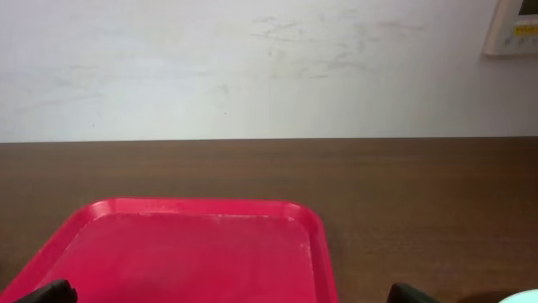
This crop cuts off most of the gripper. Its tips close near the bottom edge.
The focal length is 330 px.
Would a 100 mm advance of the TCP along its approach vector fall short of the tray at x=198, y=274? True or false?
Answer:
True.
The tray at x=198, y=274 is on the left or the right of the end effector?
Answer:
left
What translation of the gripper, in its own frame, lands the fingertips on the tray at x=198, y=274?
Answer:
31 mm left, 153 mm down and 186 mm forward.
